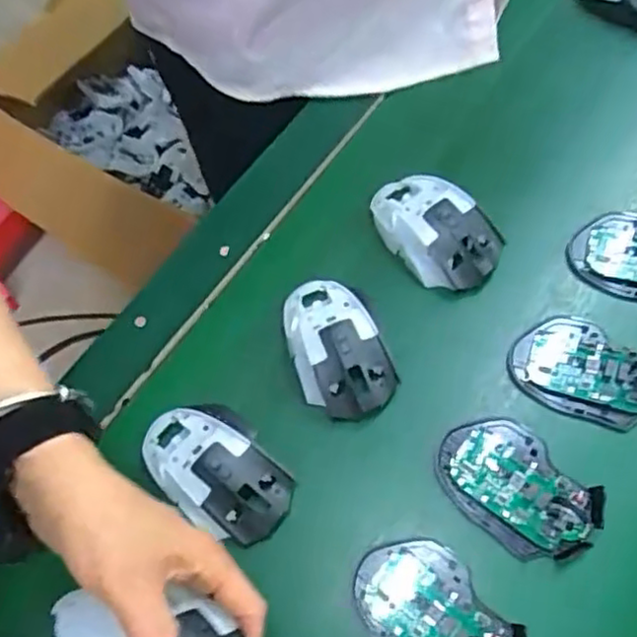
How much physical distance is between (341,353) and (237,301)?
0.580ft

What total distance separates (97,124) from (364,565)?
3.686ft

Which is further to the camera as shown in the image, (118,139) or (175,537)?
(118,139)

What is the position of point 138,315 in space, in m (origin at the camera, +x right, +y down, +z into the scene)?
(-0.137, 0.000, 0.548)

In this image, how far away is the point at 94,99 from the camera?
134.7 centimetres

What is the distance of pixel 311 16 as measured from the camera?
1.927 ft

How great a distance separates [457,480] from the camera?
1.456 ft

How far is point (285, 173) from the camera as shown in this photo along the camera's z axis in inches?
23.22

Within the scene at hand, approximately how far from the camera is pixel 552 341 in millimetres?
485

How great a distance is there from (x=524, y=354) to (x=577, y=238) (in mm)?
114

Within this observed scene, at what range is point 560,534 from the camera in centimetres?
41.5

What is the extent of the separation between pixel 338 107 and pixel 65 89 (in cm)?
89.7

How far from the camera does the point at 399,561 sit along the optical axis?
425 mm

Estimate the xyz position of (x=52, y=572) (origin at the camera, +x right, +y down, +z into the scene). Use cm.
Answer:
(-20.4, 19.7, 52.7)

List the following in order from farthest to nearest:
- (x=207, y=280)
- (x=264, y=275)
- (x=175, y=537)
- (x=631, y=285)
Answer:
(x=264, y=275)
(x=207, y=280)
(x=631, y=285)
(x=175, y=537)

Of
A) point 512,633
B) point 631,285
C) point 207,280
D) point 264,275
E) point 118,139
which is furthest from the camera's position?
point 118,139

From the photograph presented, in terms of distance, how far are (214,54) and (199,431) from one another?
1.088 feet

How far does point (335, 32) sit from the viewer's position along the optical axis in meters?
0.599

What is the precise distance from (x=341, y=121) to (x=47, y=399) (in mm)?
381

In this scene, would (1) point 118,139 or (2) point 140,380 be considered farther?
(1) point 118,139

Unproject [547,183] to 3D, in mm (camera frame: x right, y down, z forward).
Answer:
(209, -120, 614)

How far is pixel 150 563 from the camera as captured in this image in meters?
0.303

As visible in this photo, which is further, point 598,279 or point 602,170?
point 602,170
